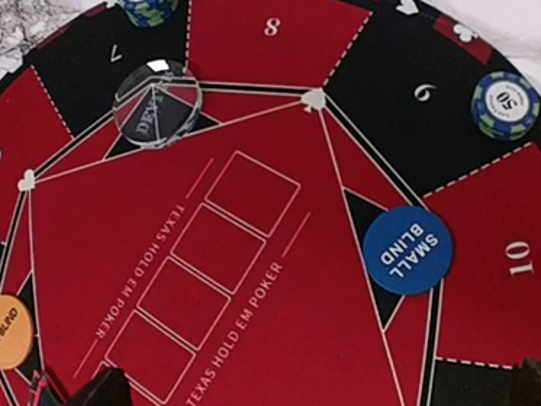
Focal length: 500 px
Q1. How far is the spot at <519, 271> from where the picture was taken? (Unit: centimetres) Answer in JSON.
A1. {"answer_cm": 24.6}

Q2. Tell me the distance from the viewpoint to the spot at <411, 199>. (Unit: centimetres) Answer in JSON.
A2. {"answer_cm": 27.0}

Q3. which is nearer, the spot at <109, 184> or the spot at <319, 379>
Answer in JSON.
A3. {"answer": "spot at <319, 379>"}

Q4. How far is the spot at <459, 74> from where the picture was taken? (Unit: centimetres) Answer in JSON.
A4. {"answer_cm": 28.6}

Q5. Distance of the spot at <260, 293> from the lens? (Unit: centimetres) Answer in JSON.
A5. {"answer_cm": 27.1}

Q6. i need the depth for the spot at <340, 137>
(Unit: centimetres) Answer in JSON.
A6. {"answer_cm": 28.9}

